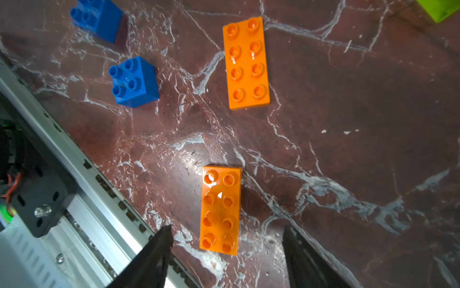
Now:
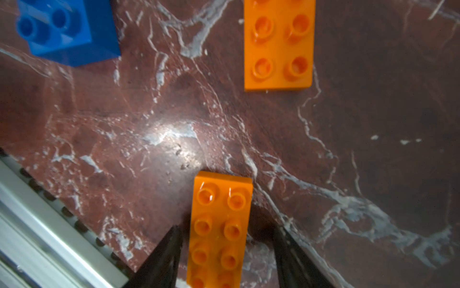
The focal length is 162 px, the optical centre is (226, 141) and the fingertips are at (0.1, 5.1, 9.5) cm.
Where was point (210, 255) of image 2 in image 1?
[214, 221]
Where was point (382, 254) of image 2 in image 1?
[350, 223]
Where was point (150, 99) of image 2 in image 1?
[176, 121]
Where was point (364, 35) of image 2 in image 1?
[303, 68]
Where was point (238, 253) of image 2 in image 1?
[232, 218]
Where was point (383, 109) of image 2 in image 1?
[326, 111]
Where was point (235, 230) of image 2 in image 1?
[230, 200]
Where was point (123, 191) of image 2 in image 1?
[158, 183]
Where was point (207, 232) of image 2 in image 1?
[211, 204]
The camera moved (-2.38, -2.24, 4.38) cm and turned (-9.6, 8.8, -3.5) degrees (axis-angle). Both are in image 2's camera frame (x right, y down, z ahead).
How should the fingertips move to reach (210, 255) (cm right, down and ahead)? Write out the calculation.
In image 1: (214, 221)
Lens distortion: small
Corrected for the turn = (214, 221) rotated by (9.6, -8.8, 3.5) degrees = (186, 189)
Shift in y = 189 - 255 = -66 px
Pixels from centre = 189 - 141 = 48 px
Depth = (focal length · move down - pixels from centre · move ahead) / shift = (162 · (-2.24) - 48 · 4.38) / (-66) = (-362.88 - 210.24) / (-66) = -573.12 / (-66) = 8.7 cm
Right of the camera ≈ -0.8 cm
Down from the camera ≈ 5.7 cm
From the fingertips = (right, down, depth) - fingertips = (-0.8, 5.7, 8.7) - (0.1, 5.1, 9.5) = (-0.9, 0.6, -0.8) cm
Would the fingertips close on that exact spot? yes
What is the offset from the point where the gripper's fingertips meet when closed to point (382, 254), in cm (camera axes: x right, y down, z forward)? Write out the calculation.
In image 1: (350, 223)
Lens distortion: small
Corrected for the turn = (350, 223) rotated by (9.6, -8.8, 3.5) degrees = (305, 191)
Shift in x = 305 - 382 = -77 px
Pixels from centre = 305 - 226 = 79 px
Depth = (focal length · move right - pixels from centre · move ahead) / shift = (162 · (-2.38) - 79 · 4.38) / (-77) = (-385.56 - 346.02) / (-77) = -731.58 / (-77) = 9.5 cm
Right of the camera ≈ 9.2 cm
Down from the camera ≈ 6.2 cm
From the fingertips = (right, down, depth) - fingertips = (9.2, 6.2, 9.5) - (0.1, 5.1, 9.5) = (9.1, 1.1, 0.0) cm
Would the fingertips close on that exact spot? no
